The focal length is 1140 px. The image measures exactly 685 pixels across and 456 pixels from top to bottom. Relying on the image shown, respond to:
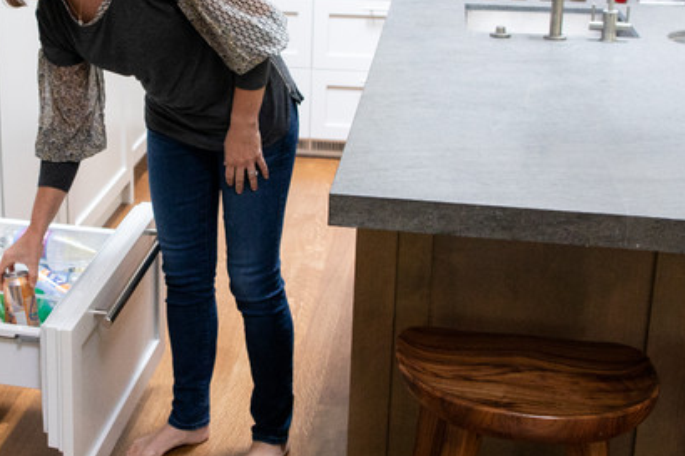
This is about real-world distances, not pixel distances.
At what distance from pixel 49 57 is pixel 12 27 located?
710 mm

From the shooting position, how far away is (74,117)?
83.4 inches

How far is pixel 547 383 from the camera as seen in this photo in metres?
1.71

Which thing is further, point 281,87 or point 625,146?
point 281,87

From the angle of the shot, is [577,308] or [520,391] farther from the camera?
[577,308]

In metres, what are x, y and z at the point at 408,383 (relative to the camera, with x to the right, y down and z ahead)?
(0.09, 0.22, 1.72)

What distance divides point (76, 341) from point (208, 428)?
25.0 inches

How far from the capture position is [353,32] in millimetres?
4222

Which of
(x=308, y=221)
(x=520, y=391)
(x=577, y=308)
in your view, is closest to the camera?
(x=520, y=391)

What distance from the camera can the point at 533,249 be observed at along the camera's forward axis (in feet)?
6.39

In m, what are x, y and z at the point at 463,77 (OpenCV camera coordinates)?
(0.23, -0.30, 2.26)

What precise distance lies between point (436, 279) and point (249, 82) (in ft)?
1.56

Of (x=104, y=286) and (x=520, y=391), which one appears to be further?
(x=104, y=286)

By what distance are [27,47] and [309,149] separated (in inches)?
72.5

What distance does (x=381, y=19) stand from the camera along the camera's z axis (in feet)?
13.8

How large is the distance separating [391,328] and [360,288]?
0.09 metres

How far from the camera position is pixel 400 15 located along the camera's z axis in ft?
9.41

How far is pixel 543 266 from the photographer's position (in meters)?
1.96

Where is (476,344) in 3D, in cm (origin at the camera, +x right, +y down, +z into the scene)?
(20, 17, 181)

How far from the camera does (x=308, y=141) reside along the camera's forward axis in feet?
14.8

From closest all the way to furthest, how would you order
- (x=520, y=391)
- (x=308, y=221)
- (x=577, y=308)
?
(x=520, y=391), (x=577, y=308), (x=308, y=221)

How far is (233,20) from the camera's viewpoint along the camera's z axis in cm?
193

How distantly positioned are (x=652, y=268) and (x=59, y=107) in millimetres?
1081
